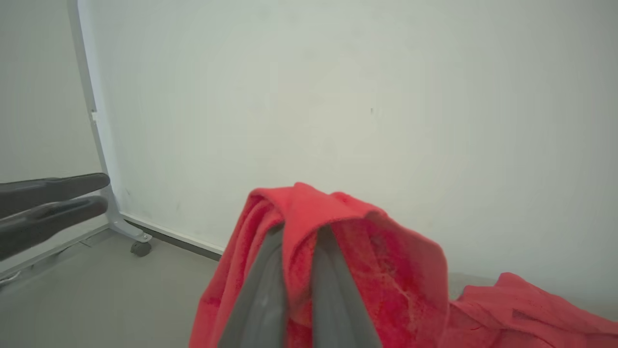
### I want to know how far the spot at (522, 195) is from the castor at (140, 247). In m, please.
1.185 metres

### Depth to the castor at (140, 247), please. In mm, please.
893 millimetres

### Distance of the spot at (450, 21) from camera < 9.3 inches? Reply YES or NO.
NO

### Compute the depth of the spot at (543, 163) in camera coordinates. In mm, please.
455 millimetres

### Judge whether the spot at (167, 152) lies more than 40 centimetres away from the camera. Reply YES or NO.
YES

